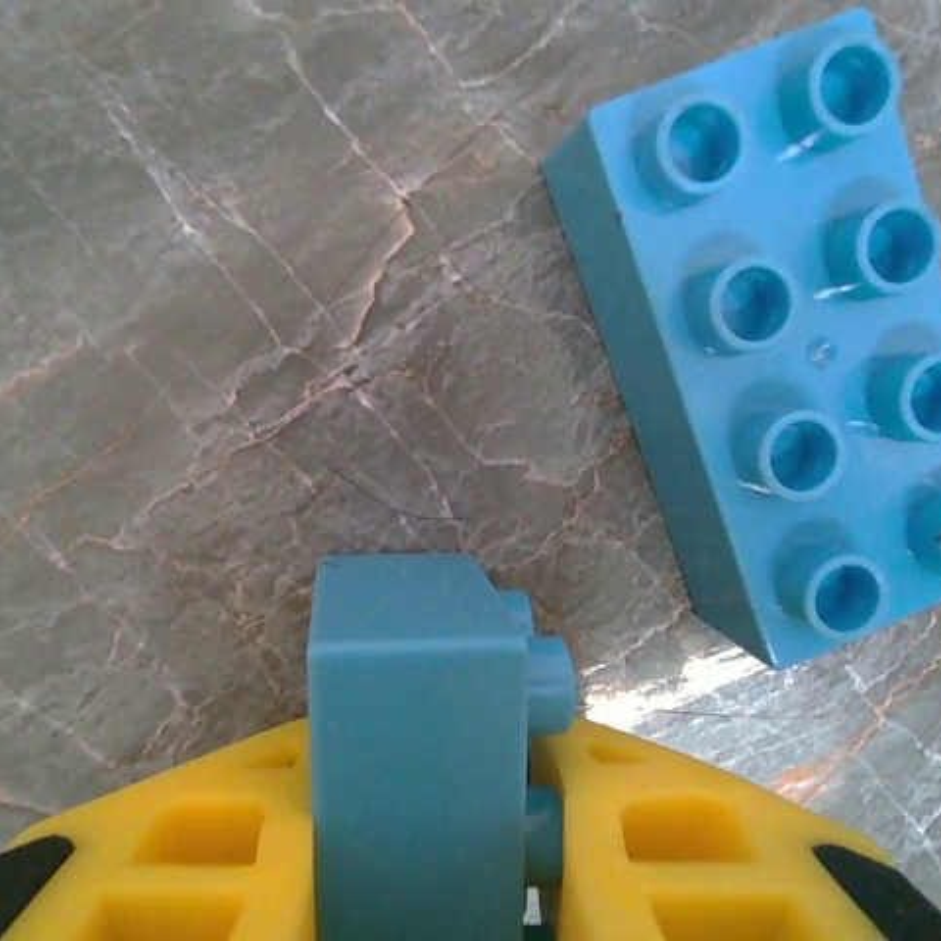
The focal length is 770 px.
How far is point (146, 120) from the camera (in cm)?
8.9
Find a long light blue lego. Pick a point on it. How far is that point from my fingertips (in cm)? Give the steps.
Where the fingertips would meet: pixel (437, 757), depth ≈ 9.4 cm
Long light blue lego: pixel (753, 230), depth ≈ 7.9 cm
Ahead = object depth − fingertip depth = 7.9 − 9.4 = -1.5 cm
Right of the fingertips ≈ 3.2 cm
Down from the fingertips ≈ -5.9 cm
Straight-line distance = √(ahead² + right² + down²) = √((-1.5)² + 3.2² + (-5.9)²) = 6.9 cm
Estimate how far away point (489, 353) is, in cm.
9.7
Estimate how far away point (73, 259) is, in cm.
9.0
